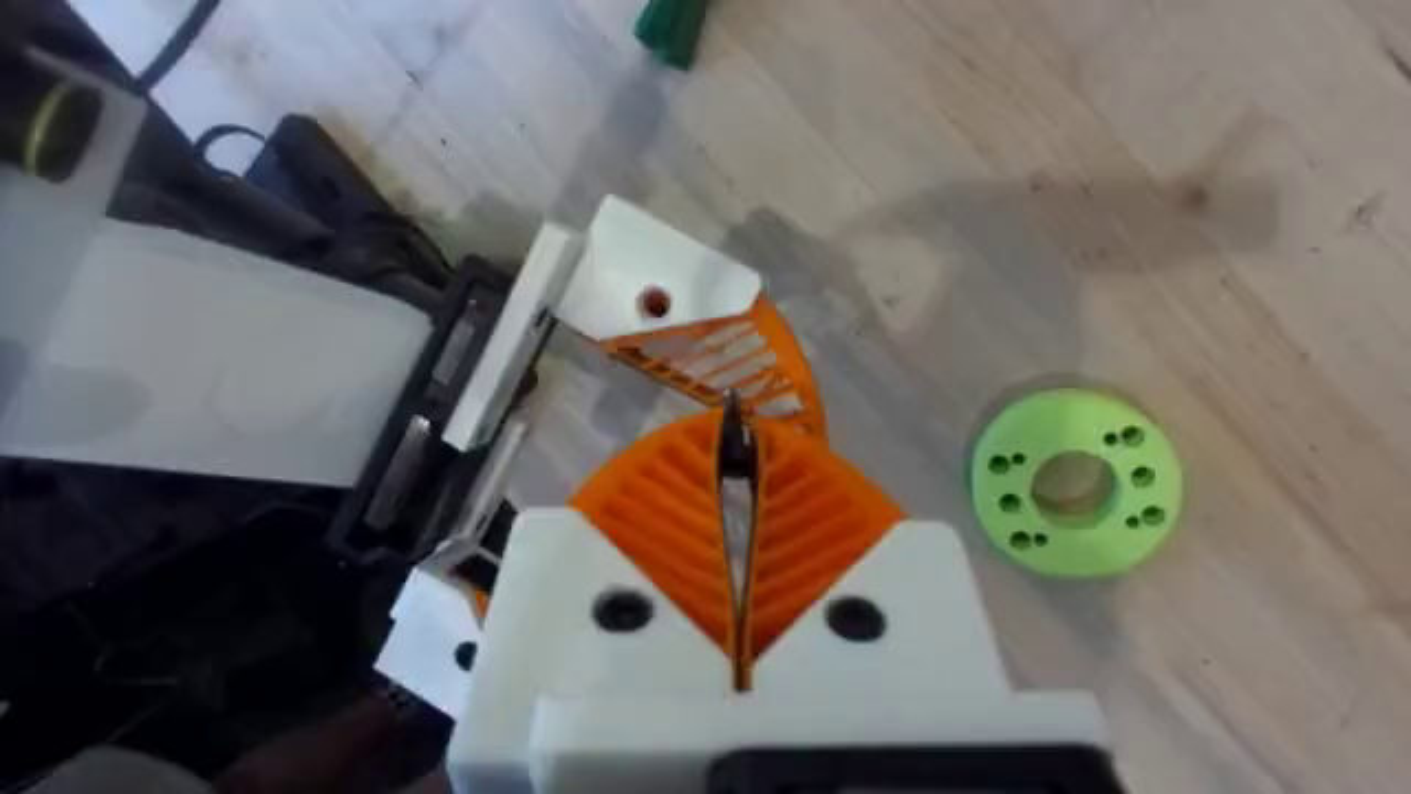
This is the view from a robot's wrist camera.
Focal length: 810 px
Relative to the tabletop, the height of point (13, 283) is 28.4 centimeters.
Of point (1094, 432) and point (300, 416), point (300, 416) is higher.
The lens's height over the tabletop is 39.7 centimeters.
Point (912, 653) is 30.3 centimeters above the tabletop.
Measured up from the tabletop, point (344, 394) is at 21.5 centimeters.
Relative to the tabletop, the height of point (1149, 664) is 0.0 centimeters.
